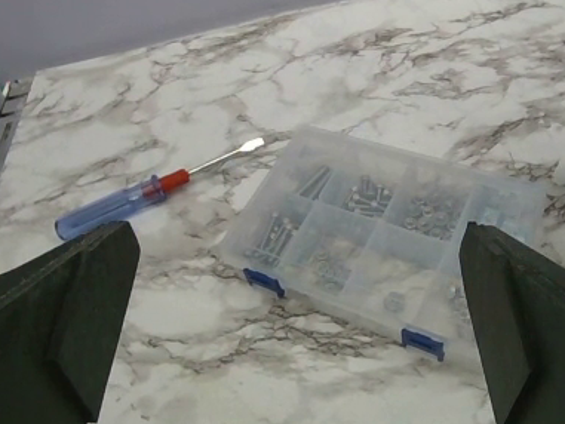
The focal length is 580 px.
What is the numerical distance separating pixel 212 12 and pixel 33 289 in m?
0.620

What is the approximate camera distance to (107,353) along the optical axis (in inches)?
5.43

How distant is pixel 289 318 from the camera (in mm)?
430

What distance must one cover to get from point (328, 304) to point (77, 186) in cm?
29.7

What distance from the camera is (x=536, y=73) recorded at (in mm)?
518

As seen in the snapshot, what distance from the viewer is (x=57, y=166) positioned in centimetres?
58.6

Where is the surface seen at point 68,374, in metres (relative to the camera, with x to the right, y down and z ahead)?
(-0.041, 0.031, 0.117)

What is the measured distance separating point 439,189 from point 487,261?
29.6cm

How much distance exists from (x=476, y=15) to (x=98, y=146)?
41.3cm

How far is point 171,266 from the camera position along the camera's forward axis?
18.98 inches

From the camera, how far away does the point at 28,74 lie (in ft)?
2.352

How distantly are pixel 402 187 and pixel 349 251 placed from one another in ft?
0.217

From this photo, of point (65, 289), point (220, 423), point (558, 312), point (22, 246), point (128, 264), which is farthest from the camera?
point (22, 246)

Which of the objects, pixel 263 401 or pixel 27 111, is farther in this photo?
pixel 27 111

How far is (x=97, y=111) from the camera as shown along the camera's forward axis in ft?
2.056

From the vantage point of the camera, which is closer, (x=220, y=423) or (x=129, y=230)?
(x=129, y=230)

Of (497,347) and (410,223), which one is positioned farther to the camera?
(410,223)

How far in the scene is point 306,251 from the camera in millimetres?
408

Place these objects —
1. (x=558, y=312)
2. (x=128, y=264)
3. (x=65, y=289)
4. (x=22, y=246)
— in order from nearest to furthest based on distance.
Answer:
(x=558, y=312) → (x=65, y=289) → (x=128, y=264) → (x=22, y=246)

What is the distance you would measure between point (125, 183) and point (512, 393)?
48.1 centimetres

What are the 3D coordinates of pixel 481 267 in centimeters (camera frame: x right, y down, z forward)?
(4.6, 1.3, 13.4)

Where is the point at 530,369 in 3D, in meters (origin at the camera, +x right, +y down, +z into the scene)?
(0.045, 0.029, 0.105)

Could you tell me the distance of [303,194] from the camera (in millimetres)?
443
